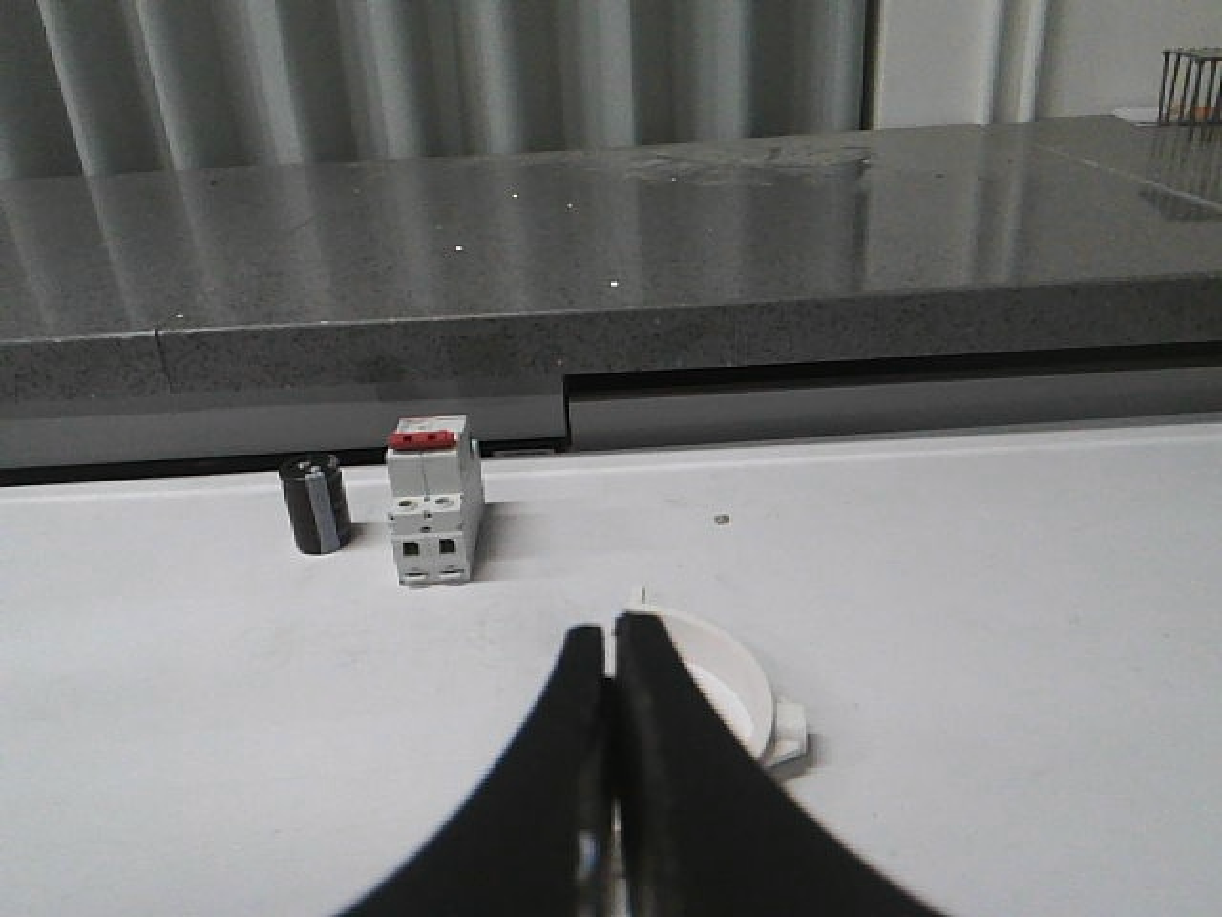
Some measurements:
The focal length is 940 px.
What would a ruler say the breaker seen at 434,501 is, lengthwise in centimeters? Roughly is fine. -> 8 cm
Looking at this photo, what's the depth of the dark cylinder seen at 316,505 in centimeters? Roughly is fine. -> 48 cm
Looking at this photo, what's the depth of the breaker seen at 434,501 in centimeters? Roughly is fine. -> 45 cm
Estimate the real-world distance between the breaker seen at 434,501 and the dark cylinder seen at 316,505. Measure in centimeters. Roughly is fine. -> 7 cm
